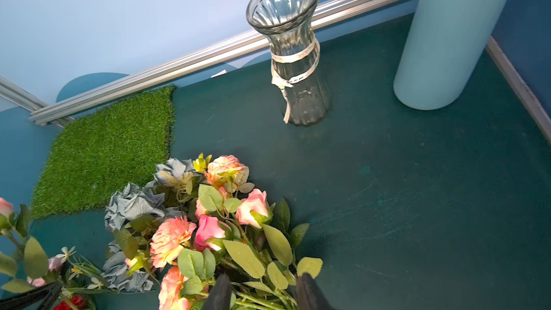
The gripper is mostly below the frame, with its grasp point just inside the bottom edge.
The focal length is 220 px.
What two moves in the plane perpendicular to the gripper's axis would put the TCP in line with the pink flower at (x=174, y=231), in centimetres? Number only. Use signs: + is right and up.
[-13.3, -13.5]

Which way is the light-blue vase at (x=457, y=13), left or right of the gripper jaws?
right

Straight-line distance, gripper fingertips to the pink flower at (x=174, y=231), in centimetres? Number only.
26.7

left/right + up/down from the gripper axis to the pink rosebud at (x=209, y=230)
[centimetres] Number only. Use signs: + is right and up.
[-8.5, -14.4]

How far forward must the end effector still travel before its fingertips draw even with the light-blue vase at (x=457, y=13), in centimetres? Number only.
22.5

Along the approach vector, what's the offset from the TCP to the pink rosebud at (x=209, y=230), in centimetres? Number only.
20.1

